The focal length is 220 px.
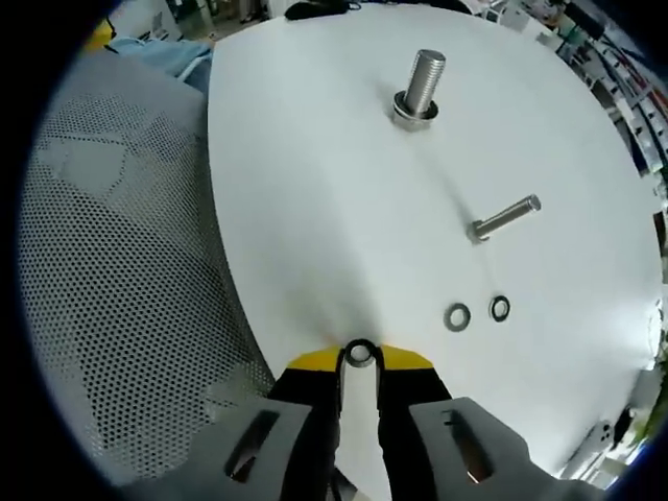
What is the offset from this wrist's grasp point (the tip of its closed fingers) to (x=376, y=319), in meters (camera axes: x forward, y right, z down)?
(0.003, 0.005, -0.014)

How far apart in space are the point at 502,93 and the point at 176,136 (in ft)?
1.280

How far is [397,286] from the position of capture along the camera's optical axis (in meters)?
0.135

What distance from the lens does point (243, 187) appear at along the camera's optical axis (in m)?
0.146

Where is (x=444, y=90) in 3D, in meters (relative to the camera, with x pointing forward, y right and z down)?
(0.169, 0.097, -0.168)

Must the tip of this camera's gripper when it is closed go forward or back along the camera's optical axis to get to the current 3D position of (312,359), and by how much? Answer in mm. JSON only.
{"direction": "back", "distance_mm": 37}

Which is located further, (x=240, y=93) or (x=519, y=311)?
(x=240, y=93)

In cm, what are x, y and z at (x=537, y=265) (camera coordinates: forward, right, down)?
(13.8, 15.7, 1.2)

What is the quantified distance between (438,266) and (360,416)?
0.376 ft

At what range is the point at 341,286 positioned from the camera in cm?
13.4

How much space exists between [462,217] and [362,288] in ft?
0.287

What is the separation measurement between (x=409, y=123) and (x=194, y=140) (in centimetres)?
20.9

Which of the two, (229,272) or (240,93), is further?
(240,93)

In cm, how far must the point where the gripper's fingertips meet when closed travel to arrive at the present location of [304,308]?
4.5

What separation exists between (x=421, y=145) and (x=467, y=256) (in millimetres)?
91

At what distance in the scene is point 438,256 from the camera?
0.138 metres

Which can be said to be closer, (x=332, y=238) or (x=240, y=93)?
(x=332, y=238)

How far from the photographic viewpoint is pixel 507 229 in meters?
0.143

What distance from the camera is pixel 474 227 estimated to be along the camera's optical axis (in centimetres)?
14.1

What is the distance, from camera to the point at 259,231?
5.52 inches

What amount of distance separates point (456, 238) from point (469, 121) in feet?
0.403

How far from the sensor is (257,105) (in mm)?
163

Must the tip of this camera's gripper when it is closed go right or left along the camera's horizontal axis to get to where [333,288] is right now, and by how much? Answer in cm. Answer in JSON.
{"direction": "left", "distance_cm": 2.2}

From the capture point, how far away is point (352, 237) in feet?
0.459

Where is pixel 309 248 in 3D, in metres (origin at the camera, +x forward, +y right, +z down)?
(0.138, -0.026, -0.002)
